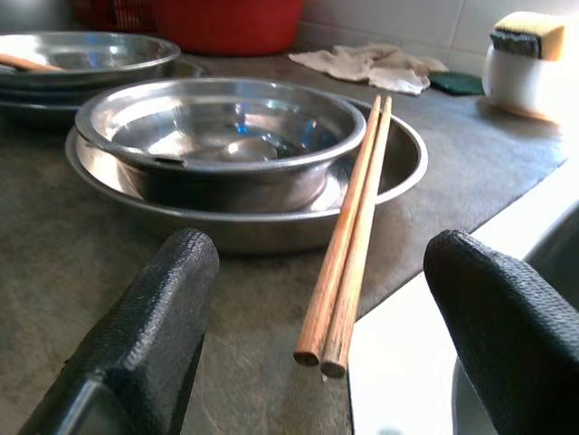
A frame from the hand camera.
| camera range to the surface at 222,86 (cm) | 24.3 |
| camera distance the surface at 143,114 minus the surface at 259,295 (cm) | 7.1 |
| spatial distance the surface at 222,86 to the surface at 422,383 (cm) | 20.6 |
| farther from viewpoint the surface at 422,383 vs the surface at 478,168 | surface at 478,168 |
